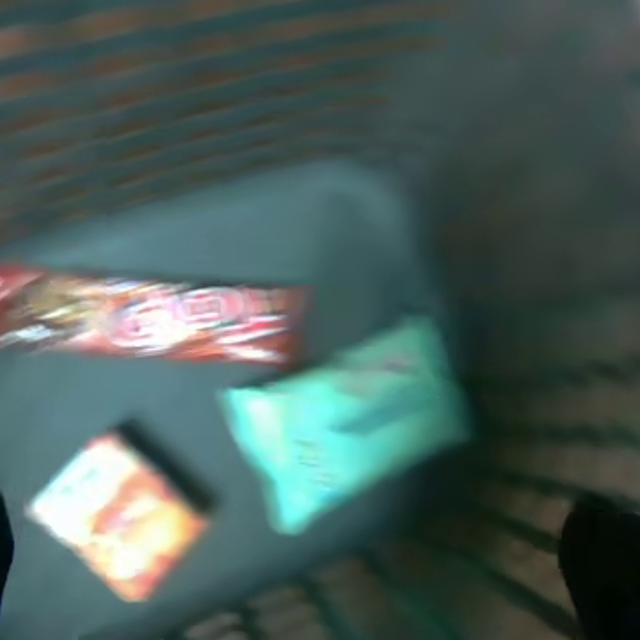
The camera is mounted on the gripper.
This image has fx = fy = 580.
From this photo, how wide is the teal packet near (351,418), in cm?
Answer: 8cm.
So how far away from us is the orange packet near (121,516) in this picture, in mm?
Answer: 323mm.
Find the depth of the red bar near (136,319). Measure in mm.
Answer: 347mm.
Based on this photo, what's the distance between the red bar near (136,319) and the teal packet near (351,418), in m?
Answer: 0.14m.
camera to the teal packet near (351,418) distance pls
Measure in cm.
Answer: 36cm.
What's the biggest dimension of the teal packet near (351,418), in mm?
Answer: 141mm.
